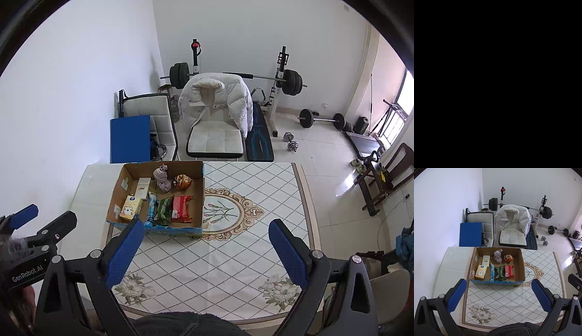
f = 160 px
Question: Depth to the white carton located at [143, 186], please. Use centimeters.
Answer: 63.1

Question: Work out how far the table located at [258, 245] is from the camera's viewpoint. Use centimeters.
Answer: 49.6

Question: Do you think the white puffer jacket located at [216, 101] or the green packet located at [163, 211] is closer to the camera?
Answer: green packet

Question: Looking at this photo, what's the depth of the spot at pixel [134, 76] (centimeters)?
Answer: 114.1

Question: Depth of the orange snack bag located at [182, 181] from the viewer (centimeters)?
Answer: 59.7

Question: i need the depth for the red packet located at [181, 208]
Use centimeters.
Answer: 54.8

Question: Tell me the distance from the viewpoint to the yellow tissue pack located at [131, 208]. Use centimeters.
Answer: 53.9

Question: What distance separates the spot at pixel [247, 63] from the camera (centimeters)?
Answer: 159.9

